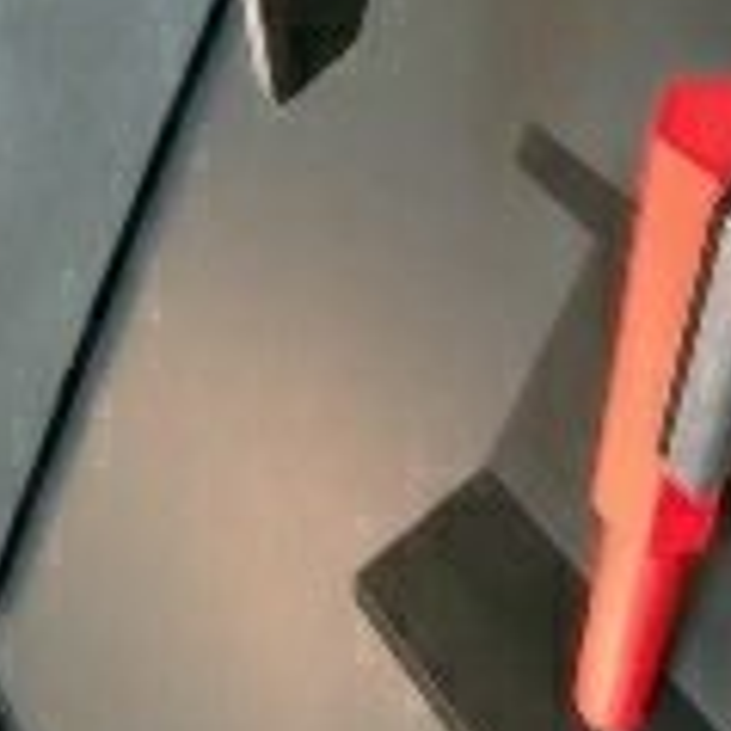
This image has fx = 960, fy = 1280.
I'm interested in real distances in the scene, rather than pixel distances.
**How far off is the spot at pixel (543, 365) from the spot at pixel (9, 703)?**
The 3D distance between the spot at pixel (9, 703) and the spot at pixel (543, 365) comes to 23.2 cm.

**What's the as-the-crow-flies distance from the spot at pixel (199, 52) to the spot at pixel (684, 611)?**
The spot at pixel (199, 52) and the spot at pixel (684, 611) sit about 20.6 cm from each other.

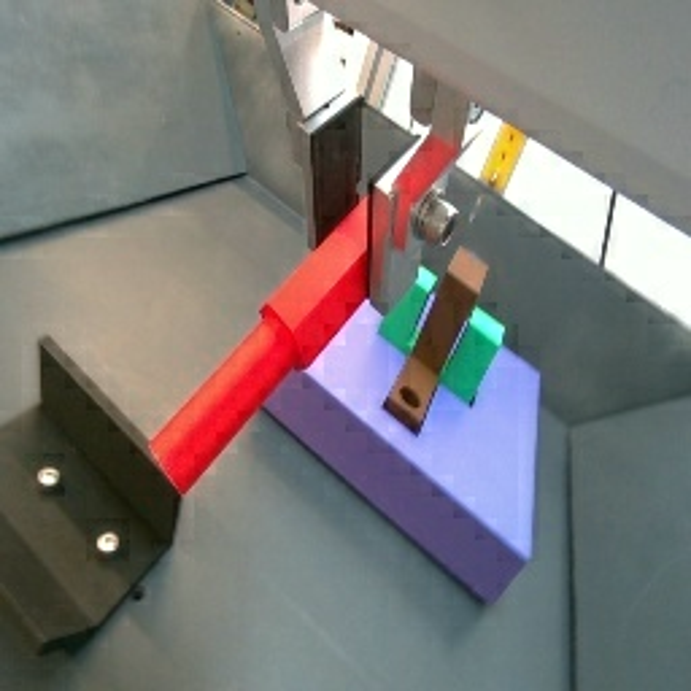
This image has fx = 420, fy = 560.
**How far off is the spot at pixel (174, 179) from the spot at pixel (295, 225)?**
The 3D distance between the spot at pixel (295, 225) and the spot at pixel (174, 179) comes to 16.8 cm.

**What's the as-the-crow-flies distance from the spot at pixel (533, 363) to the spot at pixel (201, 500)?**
The spot at pixel (533, 363) and the spot at pixel (201, 500) sit about 43.9 cm from each other.

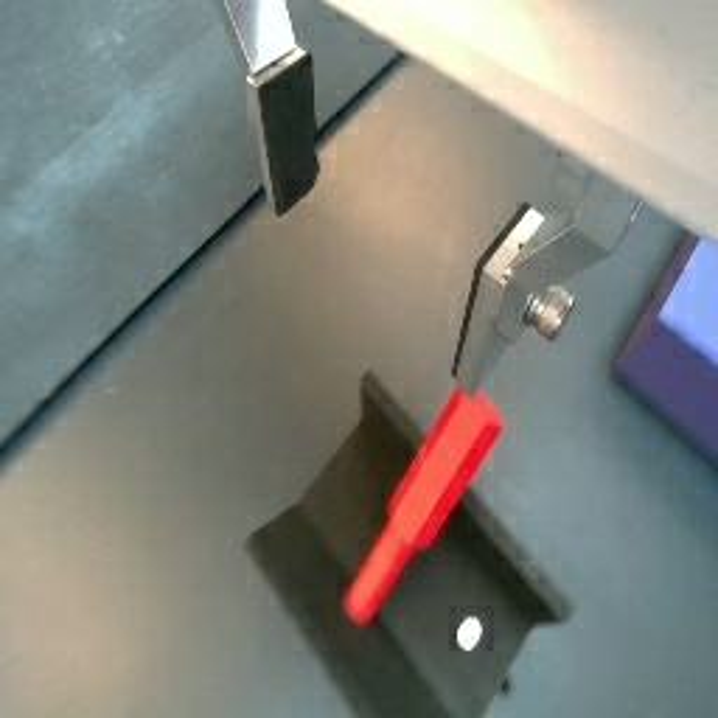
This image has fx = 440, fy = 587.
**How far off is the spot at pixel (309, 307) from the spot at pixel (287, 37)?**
The 3D distance between the spot at pixel (287, 37) and the spot at pixel (309, 307) comes to 16.1 cm.

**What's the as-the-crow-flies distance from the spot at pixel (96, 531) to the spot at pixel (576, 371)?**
The spot at pixel (96, 531) and the spot at pixel (576, 371) sit about 29.3 cm from each other.

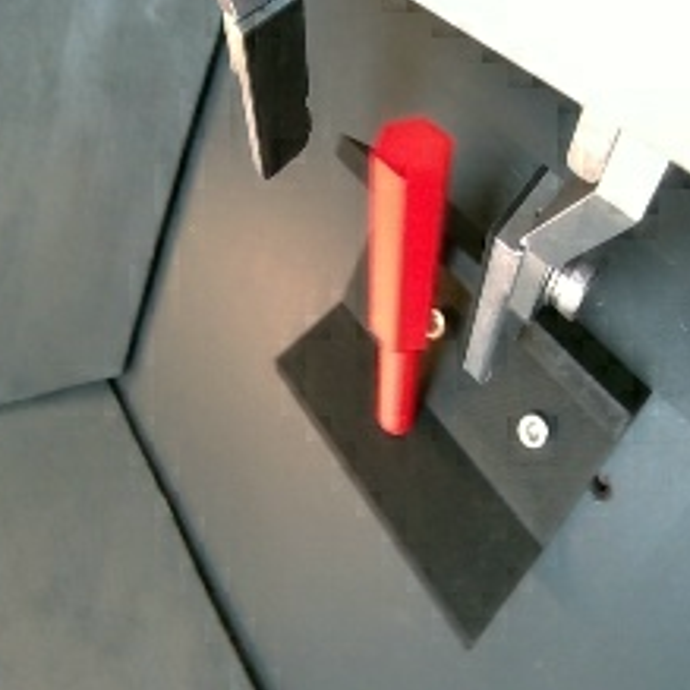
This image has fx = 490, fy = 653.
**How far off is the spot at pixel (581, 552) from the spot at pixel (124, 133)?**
The 3D distance between the spot at pixel (124, 133) and the spot at pixel (581, 552) comes to 30.6 cm.

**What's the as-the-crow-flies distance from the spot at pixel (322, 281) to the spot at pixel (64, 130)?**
The spot at pixel (322, 281) and the spot at pixel (64, 130) sit about 19.2 cm from each other.

